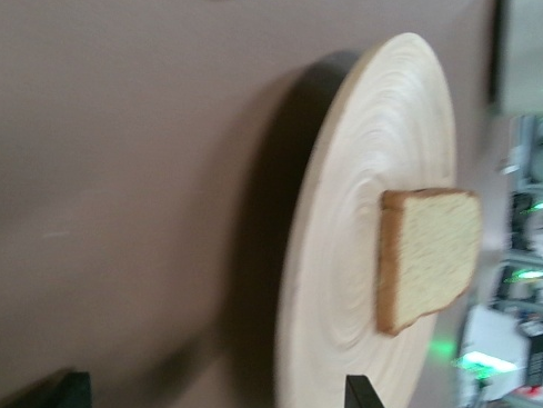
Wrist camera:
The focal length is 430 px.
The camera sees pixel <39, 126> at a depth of 120 mm.
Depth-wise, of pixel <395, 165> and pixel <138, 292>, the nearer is pixel <138, 292>.
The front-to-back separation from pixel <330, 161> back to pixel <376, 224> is 108 mm.
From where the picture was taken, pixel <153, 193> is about 159 mm away.
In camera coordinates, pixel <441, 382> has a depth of 724 mm.
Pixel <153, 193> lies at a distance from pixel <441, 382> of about 721 mm.
